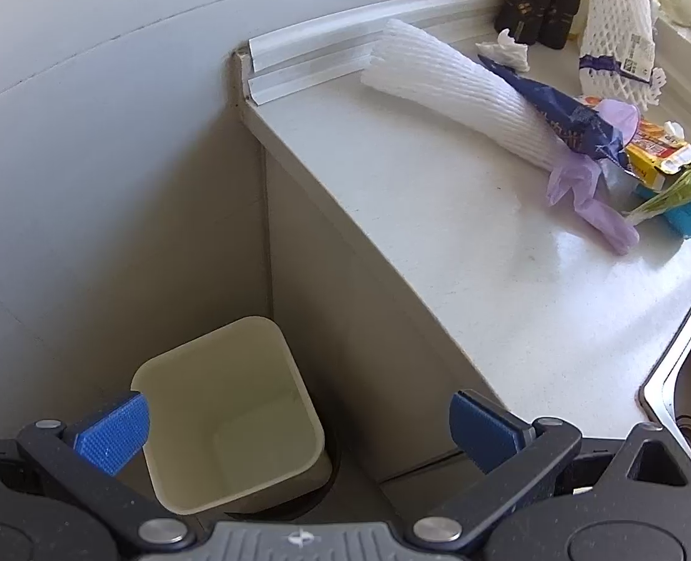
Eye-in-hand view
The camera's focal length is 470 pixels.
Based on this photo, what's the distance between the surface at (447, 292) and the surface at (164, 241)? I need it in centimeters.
Roughly 34.0 cm

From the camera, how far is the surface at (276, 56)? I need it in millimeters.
Roughly 377 mm

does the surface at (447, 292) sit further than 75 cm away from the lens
No

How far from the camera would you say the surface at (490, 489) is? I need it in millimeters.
Roughly 71 mm

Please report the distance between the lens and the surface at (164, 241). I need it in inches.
Roughly 20.0 in

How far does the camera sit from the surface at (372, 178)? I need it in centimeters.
Roughly 37.3 cm

